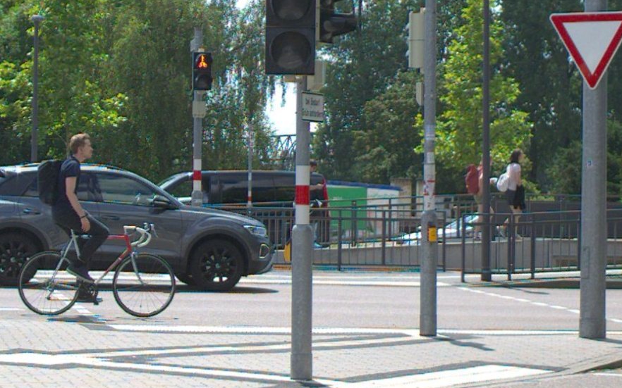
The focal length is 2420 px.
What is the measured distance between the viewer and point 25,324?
23.2m

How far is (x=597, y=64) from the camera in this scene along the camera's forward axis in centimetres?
2344

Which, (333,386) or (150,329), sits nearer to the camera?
(333,386)

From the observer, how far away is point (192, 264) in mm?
30479

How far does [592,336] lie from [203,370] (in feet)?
21.5

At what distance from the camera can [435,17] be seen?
78.7 ft

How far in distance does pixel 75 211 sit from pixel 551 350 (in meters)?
5.42

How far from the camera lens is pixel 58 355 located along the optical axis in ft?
68.3

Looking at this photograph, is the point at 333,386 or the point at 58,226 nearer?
the point at 333,386

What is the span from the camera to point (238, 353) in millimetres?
21620

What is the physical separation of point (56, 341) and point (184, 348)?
117 cm

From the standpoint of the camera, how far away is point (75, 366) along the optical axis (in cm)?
1958

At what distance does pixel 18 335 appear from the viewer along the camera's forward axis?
22073 mm

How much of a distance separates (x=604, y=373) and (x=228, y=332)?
460 centimetres

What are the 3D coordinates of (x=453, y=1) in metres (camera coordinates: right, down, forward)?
(1.38, -1.86, 23.64)

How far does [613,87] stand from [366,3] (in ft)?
17.0

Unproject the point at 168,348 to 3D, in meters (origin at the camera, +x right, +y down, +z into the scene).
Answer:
(-1.29, 1.39, 21.87)

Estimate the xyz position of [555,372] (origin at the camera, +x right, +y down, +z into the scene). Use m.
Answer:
(2.05, 1.49, 20.40)

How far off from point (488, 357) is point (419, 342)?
168 cm

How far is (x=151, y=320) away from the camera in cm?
2524
